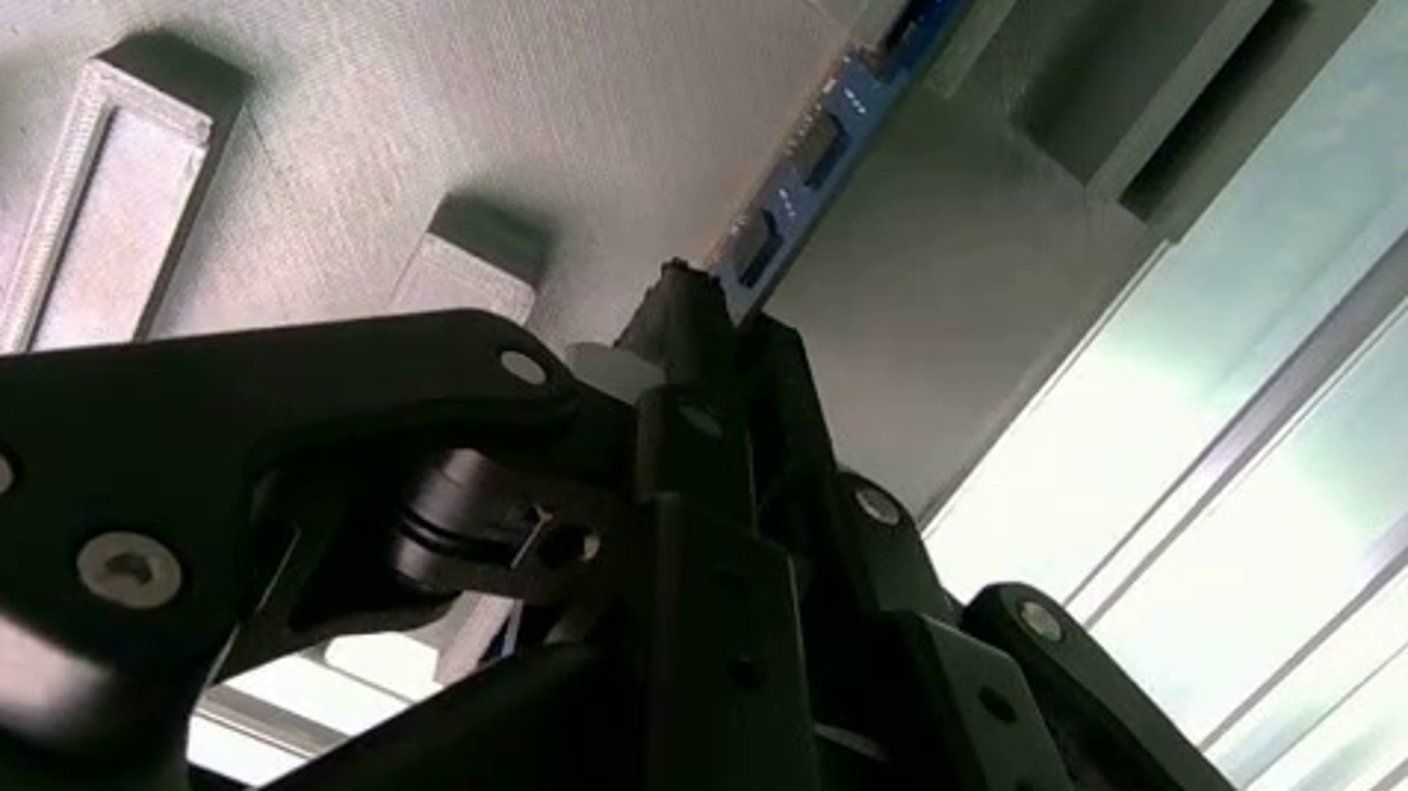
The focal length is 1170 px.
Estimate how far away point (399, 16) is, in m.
0.15
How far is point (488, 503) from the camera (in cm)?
10.9
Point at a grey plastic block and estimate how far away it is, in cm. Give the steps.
Pixel: (1185, 84)
Endpoints: (1137, 10), (1272, 120)
Span in pixels = √((1272 - 1137)² + (120 - 10)²) = 174 px
Actual span ≈ 2.2 cm
Distance from the camera = focal length × actual span / span in pixels = 1170 × 2.2 / 174 = 14.8 cm
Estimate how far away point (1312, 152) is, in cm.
17.0
